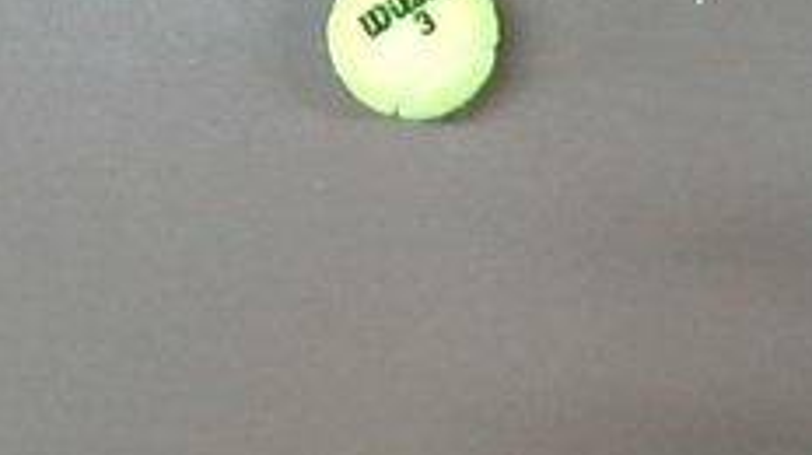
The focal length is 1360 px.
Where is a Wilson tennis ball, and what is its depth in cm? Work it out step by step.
Pixel: (411, 22)
Endpoints: (330, 35), (498, 35)
Size in the image = 498 - 330 = 168 px
Actual size ≈ 6.7 cm
Depth = focal length · actual size / size in the image = 1360 · 6.7 / 168 = 54.2 cm
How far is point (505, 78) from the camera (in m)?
0.592
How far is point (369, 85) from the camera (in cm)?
54.3
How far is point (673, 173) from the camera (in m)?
0.599
